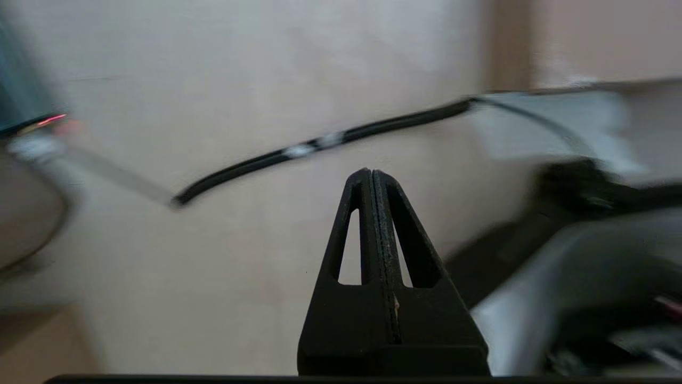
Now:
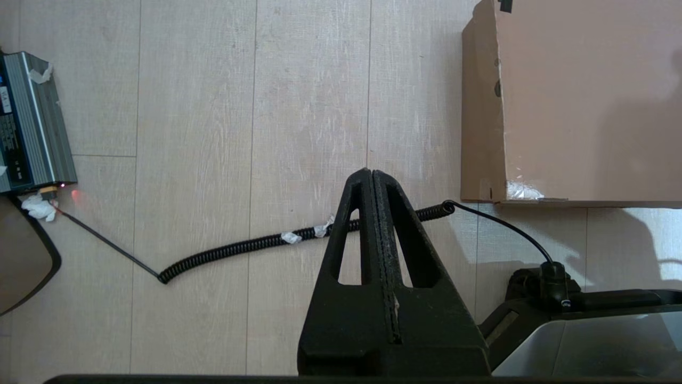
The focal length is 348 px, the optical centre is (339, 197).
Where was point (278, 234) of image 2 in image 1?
[288, 147]
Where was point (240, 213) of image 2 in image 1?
[246, 128]
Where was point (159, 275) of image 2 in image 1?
[176, 197]
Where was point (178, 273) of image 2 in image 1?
[194, 195]
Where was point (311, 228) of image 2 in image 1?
[321, 137]
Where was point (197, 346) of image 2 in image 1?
[227, 260]
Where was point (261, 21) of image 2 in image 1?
out of view
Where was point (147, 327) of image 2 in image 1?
[177, 246]
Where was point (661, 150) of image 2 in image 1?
out of view
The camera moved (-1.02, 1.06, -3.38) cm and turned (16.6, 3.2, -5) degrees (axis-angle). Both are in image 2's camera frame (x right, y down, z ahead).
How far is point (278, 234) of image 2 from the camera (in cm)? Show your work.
Same point in image 1: (288, 147)
Lens distortion: small
With the camera's turn undone = (288, 147) rotated by (-16.6, -3.2, 5) degrees = (268, 243)
Disparity in x = 268 - 278 = -10 px
Pixels from centre = 268 - 339 = -71 px
Depth = (focal length * move right - pixels from centre * move ahead) / disparity = (348 * (-1.02) - (-71) * (-3.38)) / (-10) = (-354.96 - 239.98) / (-10) = -594.94 / (-10) = 59.5 cm
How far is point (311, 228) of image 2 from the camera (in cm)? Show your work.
Same point in image 1: (321, 137)
Lens distortion: small
With the camera's turn undone = (321, 137) rotated by (-16.6, -3.2, 5) degrees = (302, 236)
Disparity in x = 302 - 311 = -9 px, too small to triangulate
Estimated depth: about 60.3 cm
